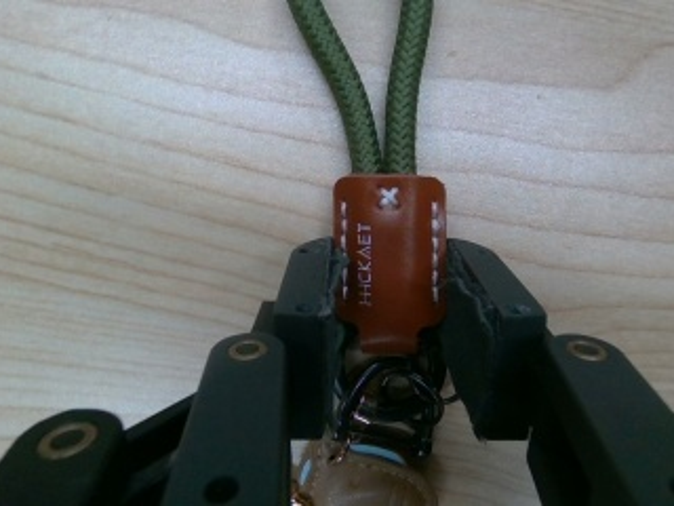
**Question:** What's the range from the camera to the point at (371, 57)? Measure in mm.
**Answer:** Estimated at 106 millimetres.

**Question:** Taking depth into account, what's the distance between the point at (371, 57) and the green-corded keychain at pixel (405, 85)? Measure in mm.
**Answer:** approx 14 millimetres

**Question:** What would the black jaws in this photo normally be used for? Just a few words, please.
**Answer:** Gripping and holding objects

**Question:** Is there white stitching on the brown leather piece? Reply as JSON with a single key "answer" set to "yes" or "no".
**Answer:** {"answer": "yes"}

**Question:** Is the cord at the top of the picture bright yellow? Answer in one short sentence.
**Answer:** No, the cord is green.

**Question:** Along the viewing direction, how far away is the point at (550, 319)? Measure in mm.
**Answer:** That's 109 millimetres.

